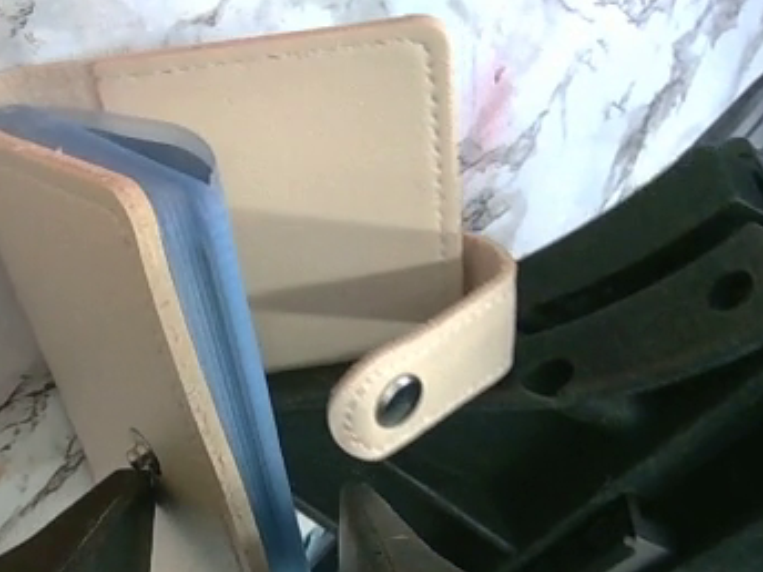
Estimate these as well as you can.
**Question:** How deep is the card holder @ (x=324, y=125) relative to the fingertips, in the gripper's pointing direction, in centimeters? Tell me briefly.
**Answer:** The axial distance from the jaws to the card holder @ (x=324, y=125) is 4.5 cm.

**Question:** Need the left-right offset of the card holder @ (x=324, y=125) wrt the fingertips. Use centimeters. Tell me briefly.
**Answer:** Laterally, the card holder @ (x=324, y=125) lies away from the gripper tips by 1.5 cm right.

